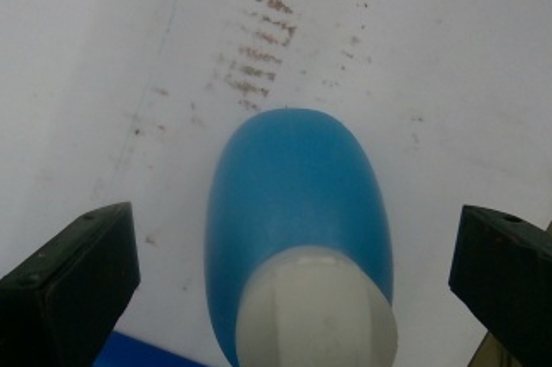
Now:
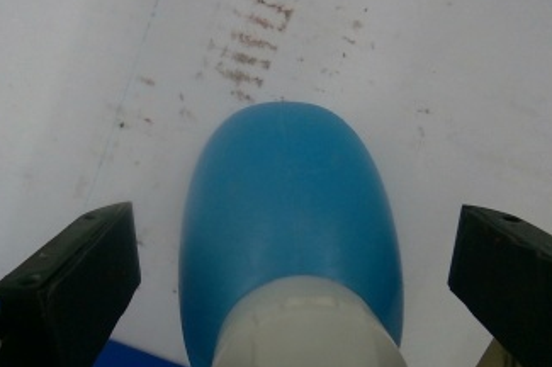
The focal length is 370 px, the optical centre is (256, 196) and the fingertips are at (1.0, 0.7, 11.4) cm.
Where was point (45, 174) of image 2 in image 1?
[64, 176]
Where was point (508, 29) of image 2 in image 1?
[495, 44]
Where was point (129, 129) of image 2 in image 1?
[144, 136]
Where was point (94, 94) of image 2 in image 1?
[111, 103]
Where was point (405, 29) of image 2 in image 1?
[399, 44]
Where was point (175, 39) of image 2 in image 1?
[187, 53]
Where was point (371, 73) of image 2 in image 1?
[368, 85]
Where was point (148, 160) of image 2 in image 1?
[161, 164]
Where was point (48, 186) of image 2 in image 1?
[67, 188]
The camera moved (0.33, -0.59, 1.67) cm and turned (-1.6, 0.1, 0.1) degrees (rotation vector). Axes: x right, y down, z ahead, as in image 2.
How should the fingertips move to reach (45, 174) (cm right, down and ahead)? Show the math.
Same point in image 1: (64, 176)
Lens distortion: small
With the camera's turn undone = (64, 176) rotated by (1.6, -0.1, -0.1) degrees = (63, 166)
Shift in x = 63 - 45 = 18 px
Pixels from centre = 63 - 256 = -193 px
Depth = (focal length × move right - pixels from centre × move ahead) / shift = (370 × 0.33 - (-193) × 1.67) / 18 = (122.1 - (-322.31)) / 18 = 444.41 / 18 = 24.7 cm
Right of the camera = (x - centre x) × depth / focal length = (45 - 256) × 24.7 / 370 = -14.1 cm
Down from the camera = (y - centre y) × depth / focal length = (174 - 196) × 24.7 / 370 = -1.5 cm
From the fingertips = (right, down, depth) - fingertips = (-14.1, -1.5, 24.7) - (1.0, 0.7, 11.4) = (-15.1, -2.2, 13.3) cm
Would the fingertips close on that exact spot? no
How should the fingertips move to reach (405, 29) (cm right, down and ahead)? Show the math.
Same point in image 1: (399, 44)
Lens distortion: small
With the camera's turn undone = (399, 44) rotated by (1.6, -0.1, -0.1) degrees = (400, 32)
Shift in x = 400 - 405 = -5 px, too small to triangulate
Depth ≈ 22.6 cm
Right of the camera = (x - centre x) × depth / focal length = (405 - 256) × 22.6 / 370 = 9.1 cm
Down from the camera = (y - centre y) × depth / focal length = (29 - 196) × 22.6 / 370 = -10.2 cm
From the fingertips = (right, down, depth) - fingertips = (9.1, -10.2, 22.6) - (1.0, 0.7, 11.4) = (8.1, -10.9, 11.2) cm
Would the fingertips close on that exact spot? no
